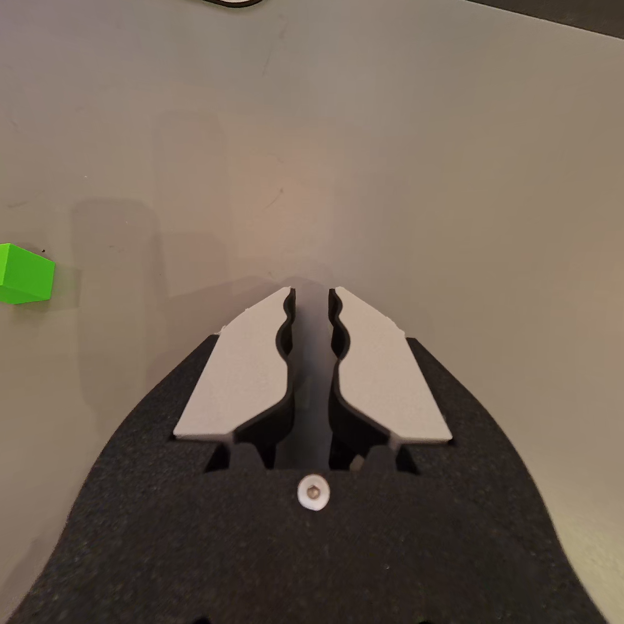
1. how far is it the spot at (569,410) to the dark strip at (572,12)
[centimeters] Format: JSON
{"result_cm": 28.0}
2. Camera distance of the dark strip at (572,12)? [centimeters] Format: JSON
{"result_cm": 19.0}
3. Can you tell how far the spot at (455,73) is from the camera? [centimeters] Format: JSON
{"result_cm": 18.5}
